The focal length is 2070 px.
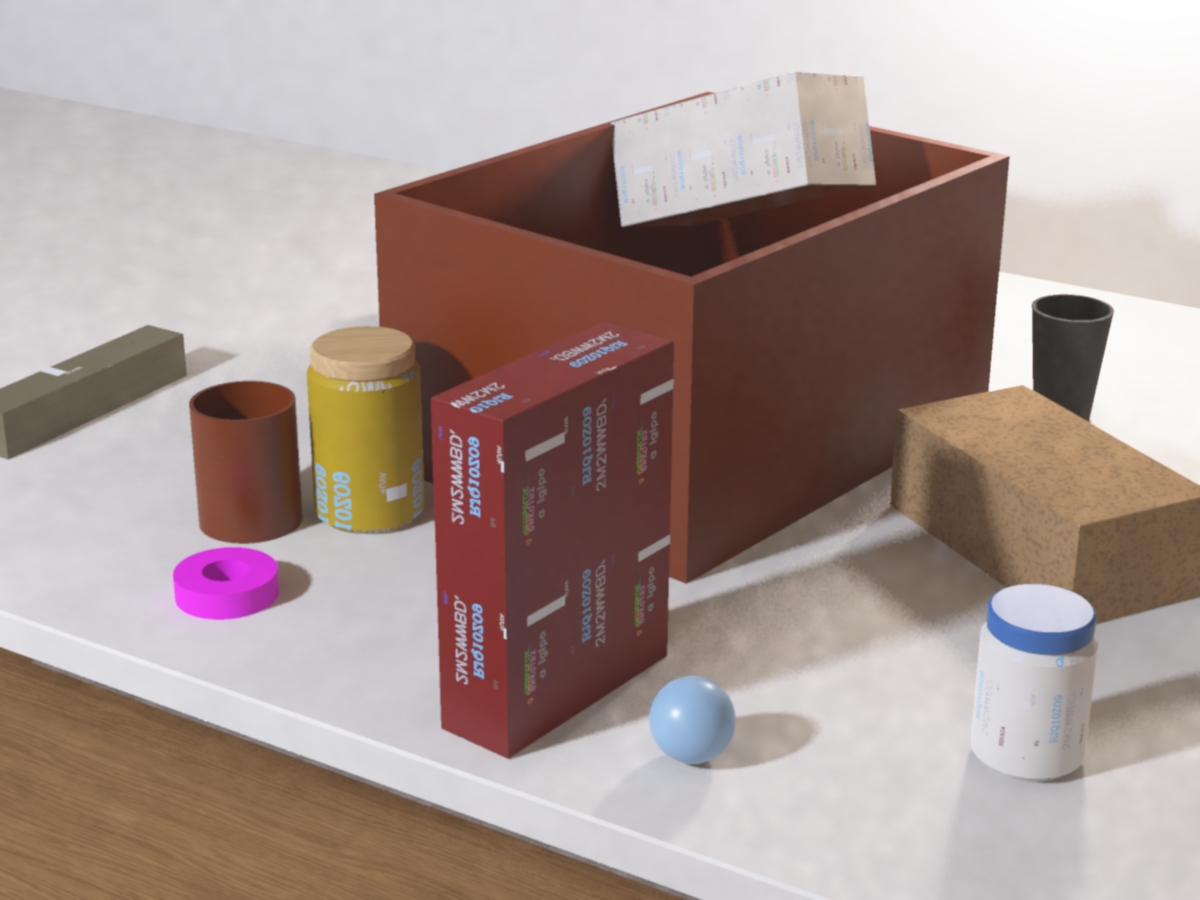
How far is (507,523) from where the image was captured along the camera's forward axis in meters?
1.169

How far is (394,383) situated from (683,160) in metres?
0.336

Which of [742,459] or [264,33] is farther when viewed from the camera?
[264,33]

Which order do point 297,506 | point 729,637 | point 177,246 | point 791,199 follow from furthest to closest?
point 177,246 → point 791,199 → point 297,506 → point 729,637

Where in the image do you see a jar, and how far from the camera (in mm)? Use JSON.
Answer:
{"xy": [1034, 682], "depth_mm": 1180}

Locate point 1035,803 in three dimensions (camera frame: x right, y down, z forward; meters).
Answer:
(0.251, 0.204, 1.192)

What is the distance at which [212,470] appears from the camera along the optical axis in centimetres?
147.0

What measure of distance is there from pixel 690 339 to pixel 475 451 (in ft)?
0.818

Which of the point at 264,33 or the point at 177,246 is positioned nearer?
the point at 177,246

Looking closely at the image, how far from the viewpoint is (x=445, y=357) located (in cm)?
152.8

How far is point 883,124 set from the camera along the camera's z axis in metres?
2.045

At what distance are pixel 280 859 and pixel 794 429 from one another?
4.479 ft

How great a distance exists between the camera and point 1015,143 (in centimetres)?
198.0

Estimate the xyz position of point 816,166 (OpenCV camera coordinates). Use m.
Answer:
(0.164, -0.214, 1.564)

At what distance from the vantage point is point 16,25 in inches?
103.12

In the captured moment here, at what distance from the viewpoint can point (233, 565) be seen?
56.15 inches

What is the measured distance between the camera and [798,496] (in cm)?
151.9

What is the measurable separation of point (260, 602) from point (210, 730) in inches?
61.62
